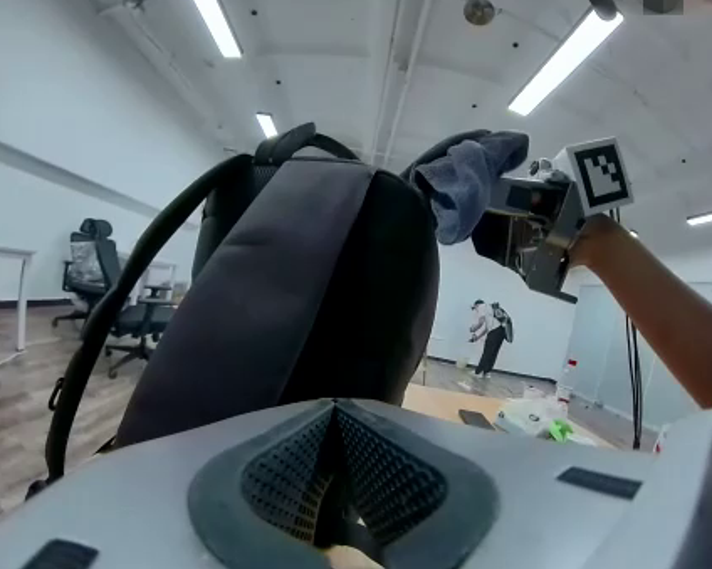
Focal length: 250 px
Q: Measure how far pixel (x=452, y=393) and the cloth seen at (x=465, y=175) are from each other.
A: about 35.9 inches
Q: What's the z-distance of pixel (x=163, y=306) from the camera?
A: about 69.0 inches
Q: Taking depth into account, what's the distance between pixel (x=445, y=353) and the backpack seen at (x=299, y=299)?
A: about 211.1 inches
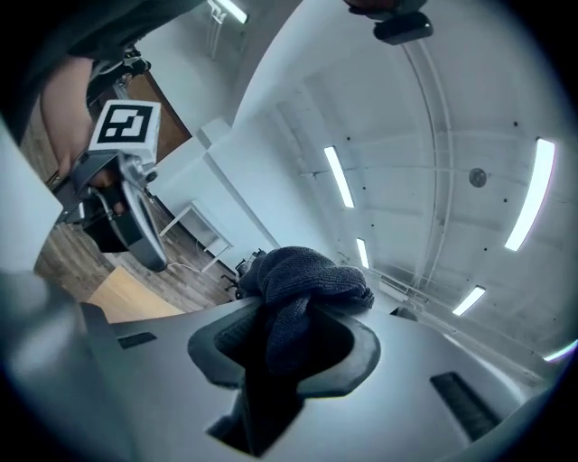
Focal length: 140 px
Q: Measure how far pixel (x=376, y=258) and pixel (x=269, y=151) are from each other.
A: about 172.4 inches
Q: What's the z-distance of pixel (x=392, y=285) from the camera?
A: about 124.3 inches
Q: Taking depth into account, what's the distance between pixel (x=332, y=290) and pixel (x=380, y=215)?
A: about 134.9 inches
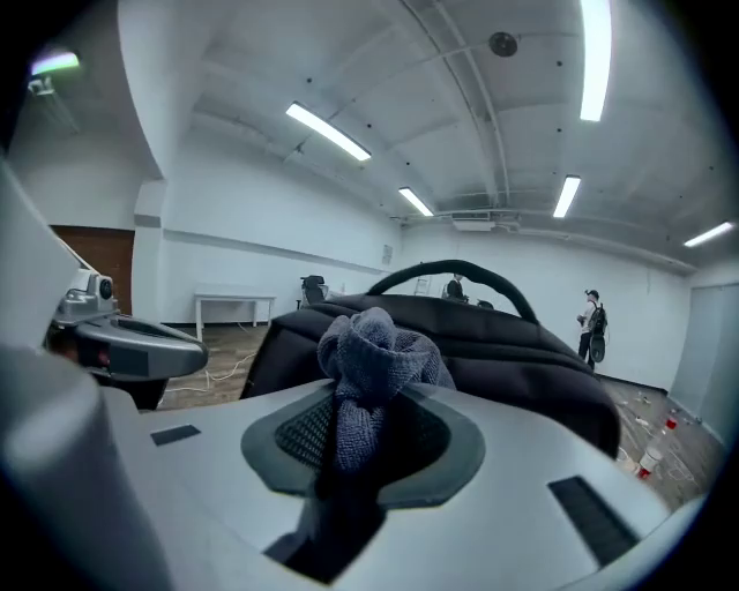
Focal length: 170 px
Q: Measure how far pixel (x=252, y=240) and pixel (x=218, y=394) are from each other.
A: about 93.3 inches
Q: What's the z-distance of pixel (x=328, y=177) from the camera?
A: about 125.9 inches
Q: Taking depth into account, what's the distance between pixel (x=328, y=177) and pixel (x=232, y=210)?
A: about 78.1 inches
